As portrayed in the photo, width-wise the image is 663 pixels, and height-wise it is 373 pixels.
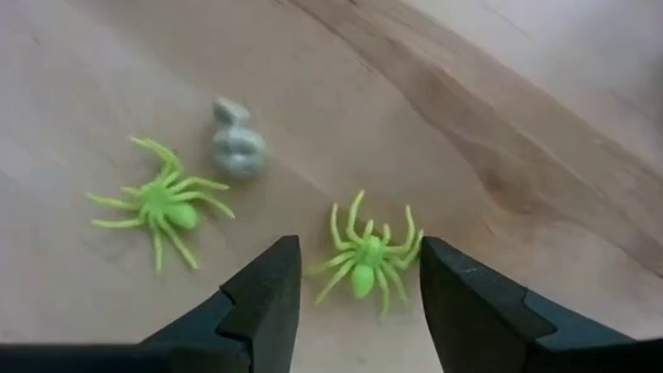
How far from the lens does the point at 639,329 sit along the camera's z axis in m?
0.118

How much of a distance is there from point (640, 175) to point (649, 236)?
18mm

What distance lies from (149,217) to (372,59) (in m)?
0.069

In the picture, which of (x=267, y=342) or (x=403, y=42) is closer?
(x=267, y=342)

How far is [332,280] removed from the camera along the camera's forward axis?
0.110 metres

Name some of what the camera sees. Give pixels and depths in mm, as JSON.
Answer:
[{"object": "tabletop", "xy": [535, 130], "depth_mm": 110}, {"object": "yellow-green spider", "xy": [368, 252], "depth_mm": 109}]

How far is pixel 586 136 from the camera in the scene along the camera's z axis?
0.365ft

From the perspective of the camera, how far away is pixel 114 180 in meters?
0.104

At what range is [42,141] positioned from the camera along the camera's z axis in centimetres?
10.2

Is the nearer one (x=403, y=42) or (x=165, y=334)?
(x=165, y=334)

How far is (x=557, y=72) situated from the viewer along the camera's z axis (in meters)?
0.109

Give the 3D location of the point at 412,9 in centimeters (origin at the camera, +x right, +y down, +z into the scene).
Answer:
(2.1, -4.5, 10.5)

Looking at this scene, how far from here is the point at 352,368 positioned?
0.371 feet

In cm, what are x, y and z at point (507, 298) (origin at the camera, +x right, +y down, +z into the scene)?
(3.1, 2.0, 7.2)

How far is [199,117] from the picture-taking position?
10.4 cm

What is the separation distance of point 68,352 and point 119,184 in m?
0.078

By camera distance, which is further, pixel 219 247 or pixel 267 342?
pixel 219 247

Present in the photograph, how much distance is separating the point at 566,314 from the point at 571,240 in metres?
0.055
